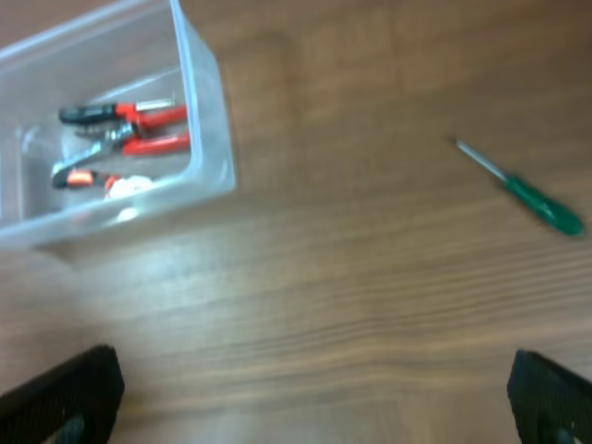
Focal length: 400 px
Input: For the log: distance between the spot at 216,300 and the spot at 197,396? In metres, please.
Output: about 0.097 metres
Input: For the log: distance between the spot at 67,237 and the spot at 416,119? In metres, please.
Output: about 0.413 metres
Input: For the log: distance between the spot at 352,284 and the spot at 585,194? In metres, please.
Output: about 0.215 metres
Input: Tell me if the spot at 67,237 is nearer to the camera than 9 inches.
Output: no
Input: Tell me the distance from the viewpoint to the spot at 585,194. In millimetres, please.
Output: about 326 millimetres
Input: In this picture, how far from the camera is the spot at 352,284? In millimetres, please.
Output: about 374 millimetres
